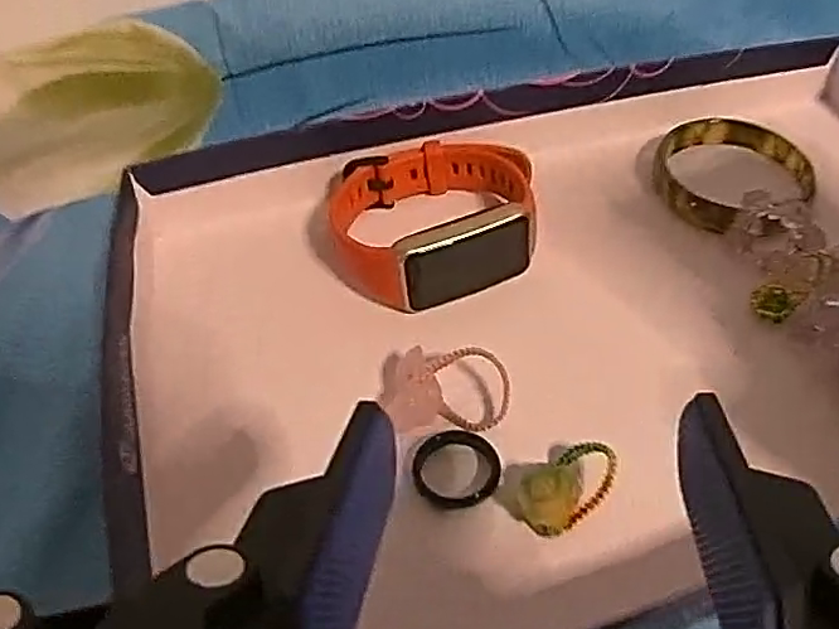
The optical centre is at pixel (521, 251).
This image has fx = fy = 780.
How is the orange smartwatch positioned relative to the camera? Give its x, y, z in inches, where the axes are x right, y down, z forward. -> (-0.7, 0.4, 9.0)
